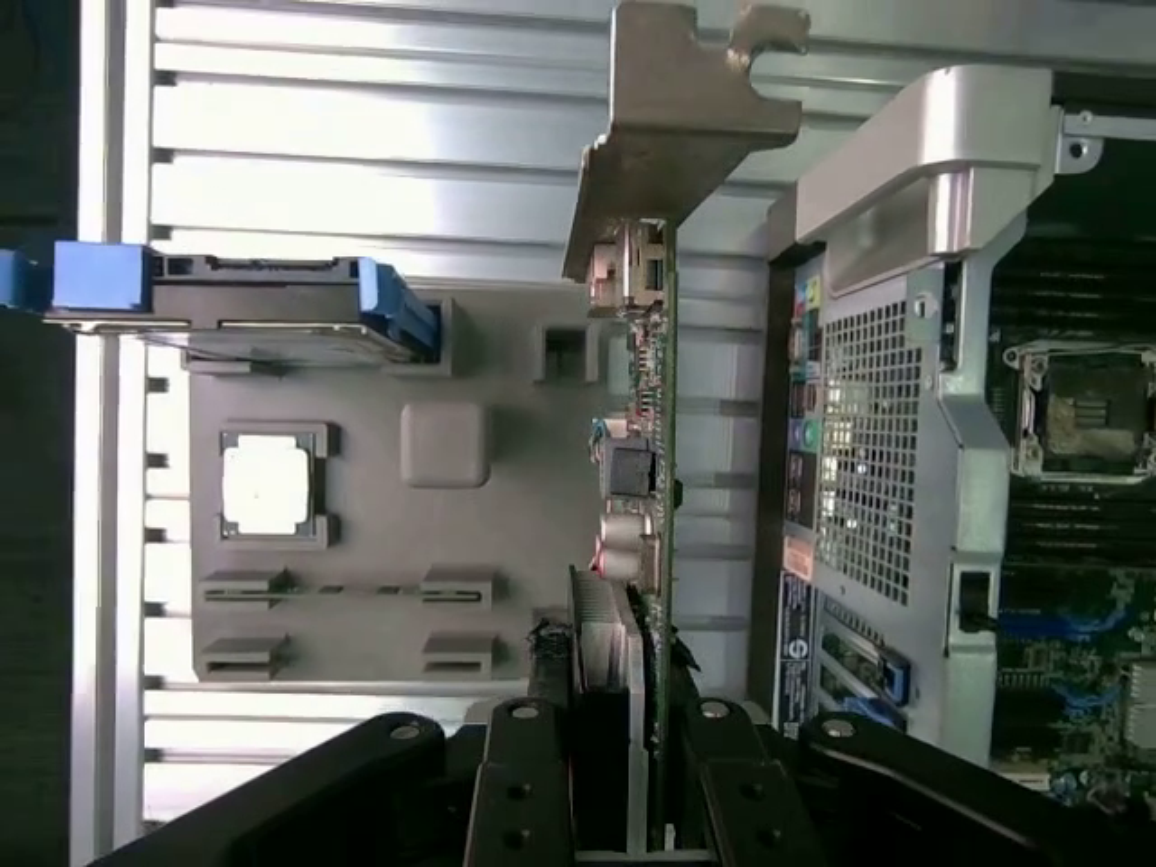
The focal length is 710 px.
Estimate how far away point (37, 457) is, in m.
1.22
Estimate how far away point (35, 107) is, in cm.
116.8
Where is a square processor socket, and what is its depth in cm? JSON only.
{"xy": [1086, 392], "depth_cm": 37.6}
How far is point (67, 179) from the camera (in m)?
1.17
